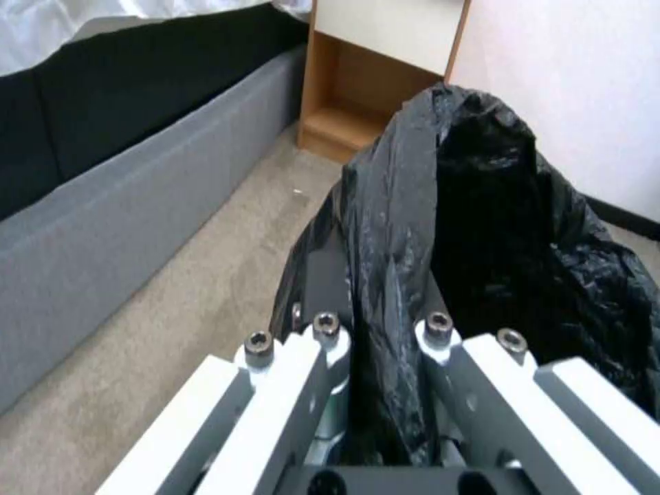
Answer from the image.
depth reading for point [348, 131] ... 1070 millimetres
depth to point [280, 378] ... 76 millimetres
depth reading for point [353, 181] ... 126 millimetres
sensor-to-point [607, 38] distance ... 988 millimetres
